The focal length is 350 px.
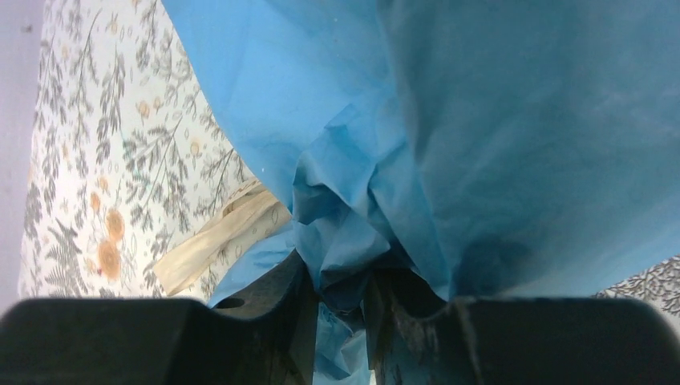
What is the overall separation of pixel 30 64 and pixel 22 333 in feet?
1.558

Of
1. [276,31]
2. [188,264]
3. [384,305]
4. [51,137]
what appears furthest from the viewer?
[51,137]

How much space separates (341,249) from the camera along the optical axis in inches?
3.77

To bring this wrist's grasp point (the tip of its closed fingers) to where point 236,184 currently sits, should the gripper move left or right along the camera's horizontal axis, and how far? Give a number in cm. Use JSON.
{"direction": "left", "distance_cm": 7.3}

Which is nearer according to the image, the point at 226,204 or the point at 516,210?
the point at 516,210

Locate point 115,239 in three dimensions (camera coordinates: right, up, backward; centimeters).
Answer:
(-21.6, -4.1, -32.6)

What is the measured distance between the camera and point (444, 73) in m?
0.076

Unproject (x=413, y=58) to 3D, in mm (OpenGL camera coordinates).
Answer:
(16, 31, -77)

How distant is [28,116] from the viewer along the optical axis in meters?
0.384

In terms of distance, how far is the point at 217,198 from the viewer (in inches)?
9.78

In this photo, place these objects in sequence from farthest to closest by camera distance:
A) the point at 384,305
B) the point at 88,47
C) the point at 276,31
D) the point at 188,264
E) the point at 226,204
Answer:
the point at 88,47 > the point at 188,264 > the point at 226,204 > the point at 276,31 > the point at 384,305

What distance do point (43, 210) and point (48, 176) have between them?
0.047 metres

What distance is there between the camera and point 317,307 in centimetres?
11.5

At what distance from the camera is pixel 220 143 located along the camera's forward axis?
0.240 metres

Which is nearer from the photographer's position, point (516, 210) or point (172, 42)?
point (516, 210)

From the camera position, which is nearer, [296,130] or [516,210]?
[516,210]

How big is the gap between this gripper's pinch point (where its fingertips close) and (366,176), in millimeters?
66

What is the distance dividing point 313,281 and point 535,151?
6.7 cm

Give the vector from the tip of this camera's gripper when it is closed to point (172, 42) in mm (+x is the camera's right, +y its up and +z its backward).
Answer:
(-124, 131, -102)

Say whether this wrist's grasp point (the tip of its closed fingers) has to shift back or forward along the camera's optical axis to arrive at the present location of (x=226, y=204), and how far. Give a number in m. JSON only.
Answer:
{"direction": "forward", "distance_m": 0.093}

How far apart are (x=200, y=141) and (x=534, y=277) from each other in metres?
0.233

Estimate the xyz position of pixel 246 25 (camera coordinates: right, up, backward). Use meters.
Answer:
(-0.029, 0.051, -0.102)

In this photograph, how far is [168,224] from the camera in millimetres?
281

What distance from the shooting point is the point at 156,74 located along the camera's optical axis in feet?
0.869

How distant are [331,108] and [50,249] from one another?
468mm

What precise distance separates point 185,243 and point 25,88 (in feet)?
0.956

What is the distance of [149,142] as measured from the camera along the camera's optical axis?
0.280 meters
